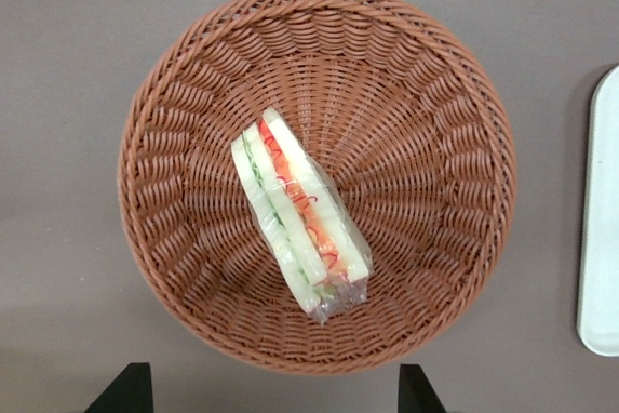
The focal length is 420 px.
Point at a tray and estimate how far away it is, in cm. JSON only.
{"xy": [615, 209], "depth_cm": 36.3}
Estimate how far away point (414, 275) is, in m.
0.37
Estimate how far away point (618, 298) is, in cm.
38.8
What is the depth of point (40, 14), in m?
0.32
